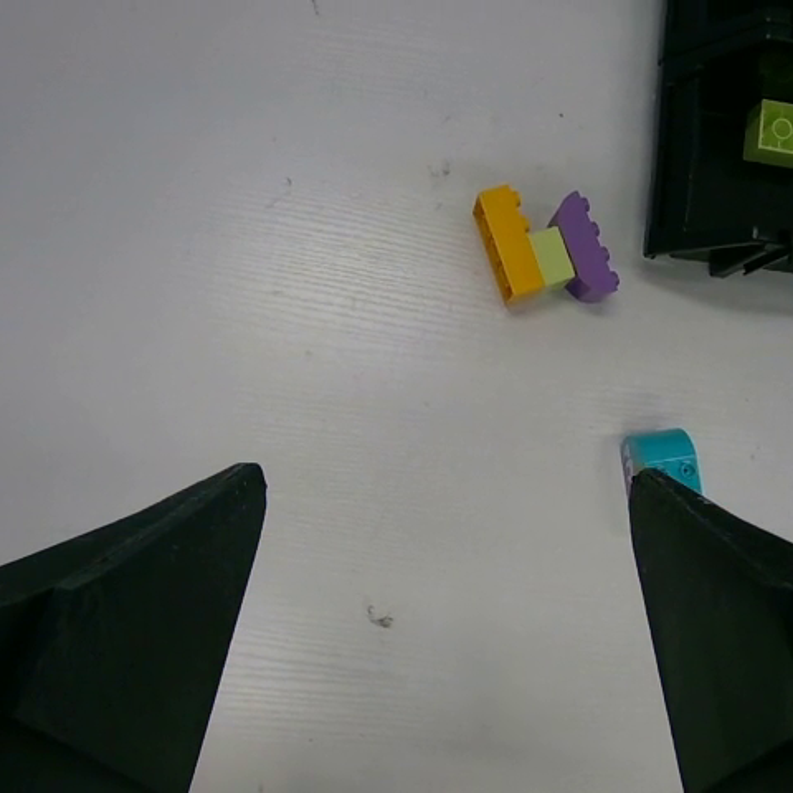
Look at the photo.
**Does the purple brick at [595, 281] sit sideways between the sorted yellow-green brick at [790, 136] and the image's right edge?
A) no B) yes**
A

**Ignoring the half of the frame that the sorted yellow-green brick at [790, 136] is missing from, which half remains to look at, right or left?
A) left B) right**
B

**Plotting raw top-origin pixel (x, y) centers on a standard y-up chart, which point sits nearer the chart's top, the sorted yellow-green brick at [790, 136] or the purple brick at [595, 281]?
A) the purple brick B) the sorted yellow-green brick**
A

